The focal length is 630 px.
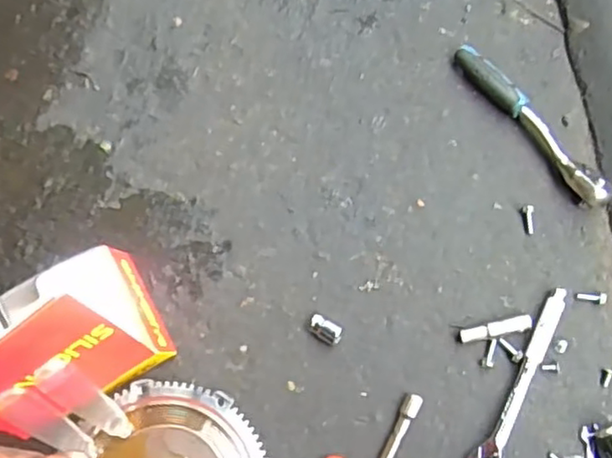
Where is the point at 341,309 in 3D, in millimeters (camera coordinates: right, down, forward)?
(34, 75, 587)

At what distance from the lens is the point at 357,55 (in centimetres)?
64.3

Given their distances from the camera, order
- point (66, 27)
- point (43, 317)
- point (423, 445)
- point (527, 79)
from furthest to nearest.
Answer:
point (66, 27) > point (527, 79) > point (423, 445) > point (43, 317)

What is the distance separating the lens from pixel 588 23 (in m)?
0.59

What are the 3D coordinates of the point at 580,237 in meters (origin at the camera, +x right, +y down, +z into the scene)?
(0.259, 0.008, 0.564)

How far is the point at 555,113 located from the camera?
0.60 m

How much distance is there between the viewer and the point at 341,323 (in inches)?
22.90

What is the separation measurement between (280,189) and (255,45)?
0.16m

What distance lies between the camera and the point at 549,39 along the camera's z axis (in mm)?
611

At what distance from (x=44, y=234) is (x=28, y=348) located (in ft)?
0.57

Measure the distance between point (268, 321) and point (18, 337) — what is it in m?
0.20

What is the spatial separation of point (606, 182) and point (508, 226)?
10.0 cm

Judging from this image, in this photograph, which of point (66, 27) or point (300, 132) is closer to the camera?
point (300, 132)

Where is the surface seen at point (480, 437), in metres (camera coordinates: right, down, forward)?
(0.153, 0.185, 0.540)

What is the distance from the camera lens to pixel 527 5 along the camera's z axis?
623 millimetres

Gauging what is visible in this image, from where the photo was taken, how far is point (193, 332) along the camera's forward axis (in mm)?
610

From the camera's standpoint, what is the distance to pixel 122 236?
0.64 metres

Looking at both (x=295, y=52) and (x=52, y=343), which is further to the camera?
(x=295, y=52)

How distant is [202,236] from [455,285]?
24.4 centimetres

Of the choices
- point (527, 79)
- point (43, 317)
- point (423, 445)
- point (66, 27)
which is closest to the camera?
point (43, 317)

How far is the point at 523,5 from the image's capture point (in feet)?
2.05

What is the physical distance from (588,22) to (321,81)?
0.27m
